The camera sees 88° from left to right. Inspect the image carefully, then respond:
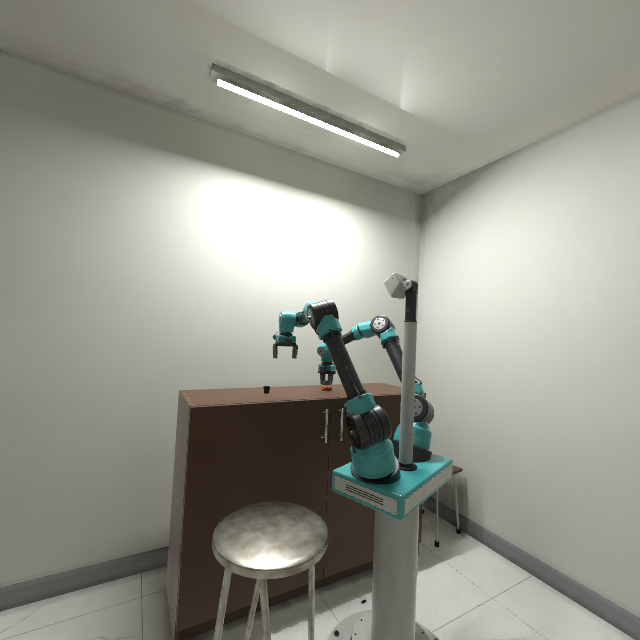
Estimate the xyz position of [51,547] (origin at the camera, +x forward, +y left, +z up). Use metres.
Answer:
(1.604, 1.312, -1.112)

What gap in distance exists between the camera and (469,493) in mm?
2296

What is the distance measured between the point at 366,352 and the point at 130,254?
5.594ft

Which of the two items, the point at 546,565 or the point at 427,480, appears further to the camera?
the point at 546,565

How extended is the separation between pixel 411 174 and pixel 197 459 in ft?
7.865

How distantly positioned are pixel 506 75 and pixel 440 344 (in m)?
1.707

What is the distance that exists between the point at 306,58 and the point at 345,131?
0.503m

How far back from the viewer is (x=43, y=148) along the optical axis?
63.59 inches

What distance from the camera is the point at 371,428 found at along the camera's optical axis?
3.674 feet

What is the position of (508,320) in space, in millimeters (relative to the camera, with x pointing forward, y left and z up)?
(2132, -1225, -3)

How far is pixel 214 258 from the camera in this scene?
200.6 centimetres

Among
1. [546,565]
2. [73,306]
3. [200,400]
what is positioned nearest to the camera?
[200,400]

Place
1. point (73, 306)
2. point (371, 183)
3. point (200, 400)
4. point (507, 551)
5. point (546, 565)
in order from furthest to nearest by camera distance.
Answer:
point (371, 183), point (507, 551), point (546, 565), point (73, 306), point (200, 400)

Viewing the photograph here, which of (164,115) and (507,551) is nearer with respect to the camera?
(164,115)

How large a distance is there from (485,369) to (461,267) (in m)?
0.770

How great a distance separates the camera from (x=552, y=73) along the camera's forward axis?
1.533m

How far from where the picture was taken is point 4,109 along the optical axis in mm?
1547

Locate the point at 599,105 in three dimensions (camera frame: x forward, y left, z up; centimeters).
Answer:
(172.1, -146.5, 112.5)

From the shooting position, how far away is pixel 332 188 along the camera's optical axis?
243.0 cm

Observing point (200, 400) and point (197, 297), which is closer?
point (200, 400)

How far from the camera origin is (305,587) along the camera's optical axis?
1687mm

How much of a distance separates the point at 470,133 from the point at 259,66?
4.213 ft

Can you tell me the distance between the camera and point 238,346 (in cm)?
206.9
